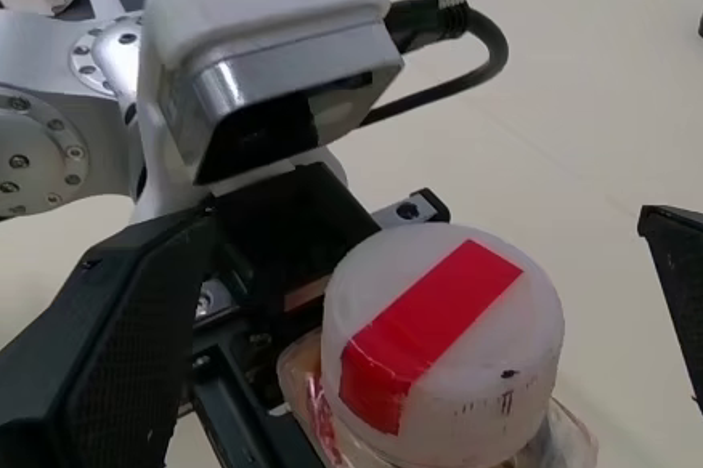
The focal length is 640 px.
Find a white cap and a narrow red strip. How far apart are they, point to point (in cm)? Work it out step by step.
White cap: pixel (442, 322), depth ≈ 9.3 cm
Narrow red strip: pixel (392, 351), depth ≈ 8.8 cm
Gap across the image ≈ 0.8 cm
Depth gap = 9.3 − 8.8 = 0.5 cm
Distance = √(gap across the image² + depth gap²) = √(0.8² + 0.5²) = 0.9 cm
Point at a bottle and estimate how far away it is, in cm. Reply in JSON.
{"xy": [421, 390], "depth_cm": 8.6}
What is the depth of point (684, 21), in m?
0.629
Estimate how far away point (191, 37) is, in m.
0.102
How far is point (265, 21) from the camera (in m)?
0.107
